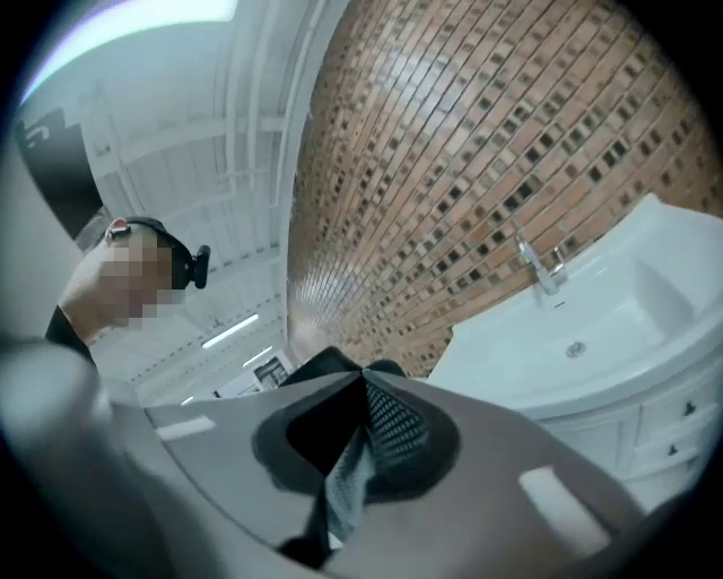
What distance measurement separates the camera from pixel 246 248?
2151mm

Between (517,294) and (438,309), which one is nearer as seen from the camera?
(517,294)

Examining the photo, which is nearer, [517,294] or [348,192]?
[517,294]

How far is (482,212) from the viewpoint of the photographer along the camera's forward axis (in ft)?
1.823

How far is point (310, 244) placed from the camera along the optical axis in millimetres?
1650

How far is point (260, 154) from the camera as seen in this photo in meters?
1.175

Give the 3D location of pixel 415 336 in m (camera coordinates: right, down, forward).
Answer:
(0.369, 0.331, 1.136)

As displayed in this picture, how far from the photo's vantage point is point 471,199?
56.5cm

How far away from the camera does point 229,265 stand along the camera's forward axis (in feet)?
7.030

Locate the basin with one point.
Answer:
(589, 340)

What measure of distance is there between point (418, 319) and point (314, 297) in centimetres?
148.0

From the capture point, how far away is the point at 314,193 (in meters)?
1.237

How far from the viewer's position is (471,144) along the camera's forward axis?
1.506 ft

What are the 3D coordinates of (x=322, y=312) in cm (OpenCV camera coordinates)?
(-51.3, 31.1, 217.5)

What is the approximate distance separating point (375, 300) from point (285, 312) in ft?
11.058

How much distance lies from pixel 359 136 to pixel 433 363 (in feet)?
4.928

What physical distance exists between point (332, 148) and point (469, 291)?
1154mm

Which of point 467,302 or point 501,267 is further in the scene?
point 467,302
